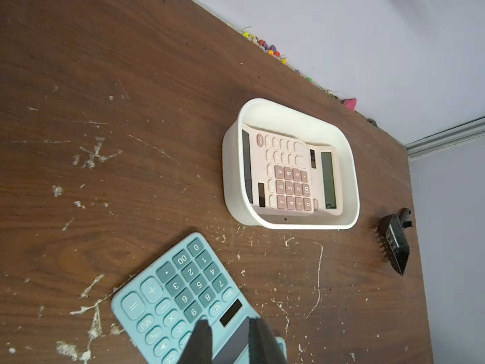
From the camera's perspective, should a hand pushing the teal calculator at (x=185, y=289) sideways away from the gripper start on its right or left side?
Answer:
right
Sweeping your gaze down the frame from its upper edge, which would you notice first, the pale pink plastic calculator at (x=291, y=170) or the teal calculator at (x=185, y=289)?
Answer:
the pale pink plastic calculator
